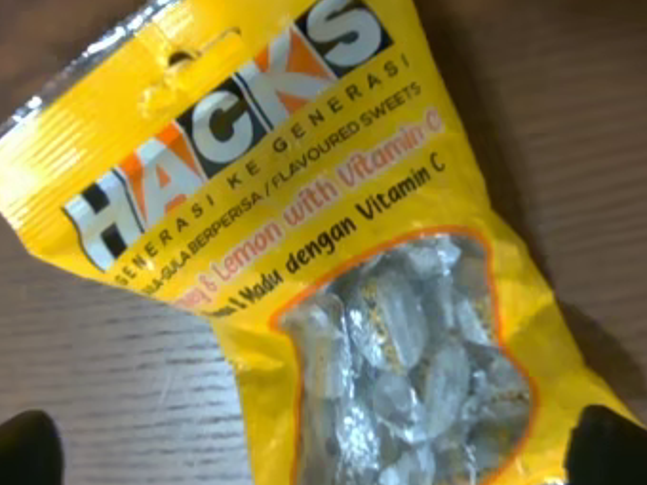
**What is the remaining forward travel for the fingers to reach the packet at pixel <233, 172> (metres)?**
0.066

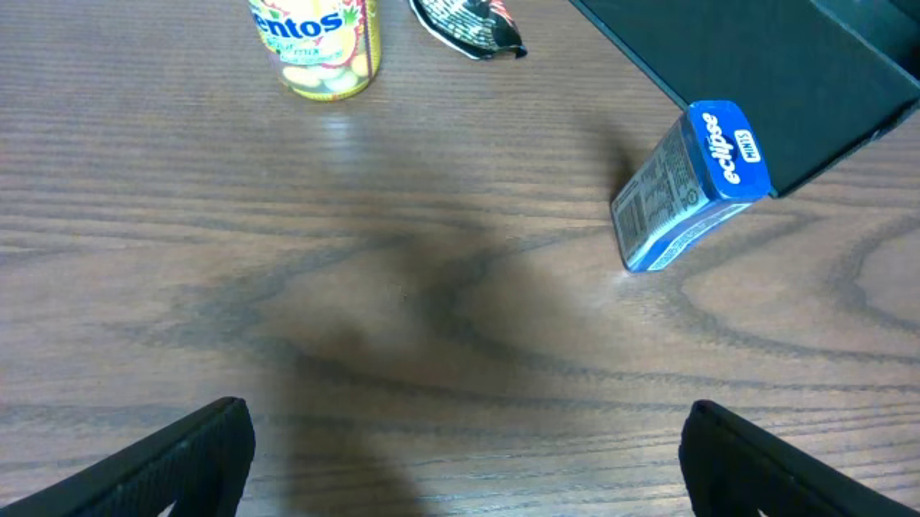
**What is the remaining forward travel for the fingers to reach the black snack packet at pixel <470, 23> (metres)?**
0.213

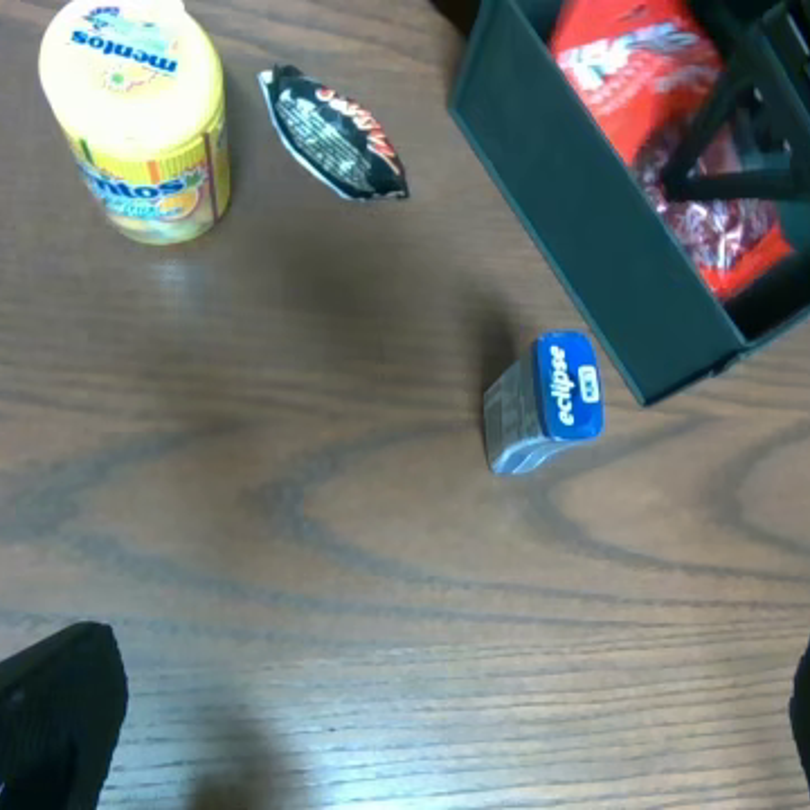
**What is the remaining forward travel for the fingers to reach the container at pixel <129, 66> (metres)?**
0.185

